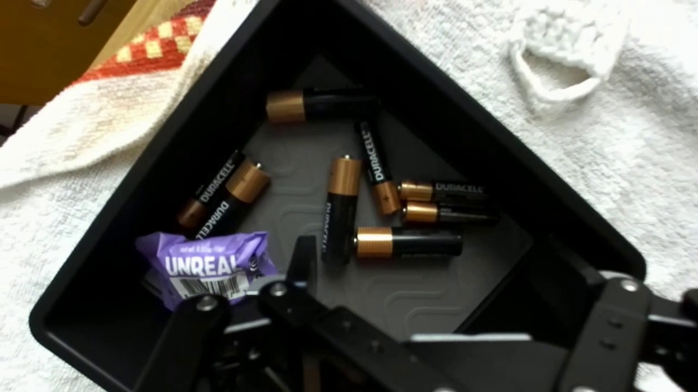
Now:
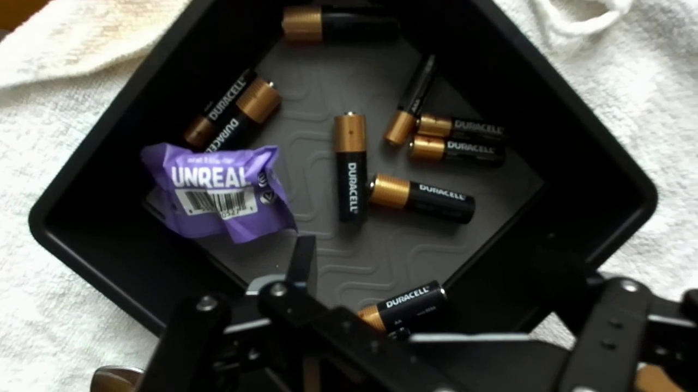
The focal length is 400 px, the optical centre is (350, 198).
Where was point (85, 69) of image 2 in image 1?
[83, 163]
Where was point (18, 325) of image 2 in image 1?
out of view
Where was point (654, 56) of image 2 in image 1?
[640, 113]
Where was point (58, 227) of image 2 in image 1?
[59, 323]
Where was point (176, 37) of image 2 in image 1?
[161, 143]
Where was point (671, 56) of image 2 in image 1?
[658, 112]
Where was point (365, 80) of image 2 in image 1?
[351, 154]
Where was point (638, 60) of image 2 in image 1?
[624, 118]
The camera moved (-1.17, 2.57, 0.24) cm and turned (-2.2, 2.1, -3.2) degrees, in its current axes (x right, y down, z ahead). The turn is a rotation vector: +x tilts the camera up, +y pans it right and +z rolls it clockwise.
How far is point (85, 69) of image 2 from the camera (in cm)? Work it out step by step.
Same point in image 1: (83, 163)
Lens distortion: small
Corrected for the turn = (83, 163) rotated by (2.2, -2.1, 3.2) degrees = (63, 131)
Parallax in y = 131 - 69 = 62 px
Pixels from centre = 131 - 198 = -67 px
Depth = (focal length * move down - pixels from centre * move ahead) / parallax = (400 * 2.57 - (-67) * 0.24) / 62 = (1028 - (-16.08)) / 62 = 1044.08 / 62 = 16.8 cm
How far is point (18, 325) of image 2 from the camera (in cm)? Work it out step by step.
Same point in image 1: out of view, so can't triangulate
Estimated depth ~ 20.5 cm
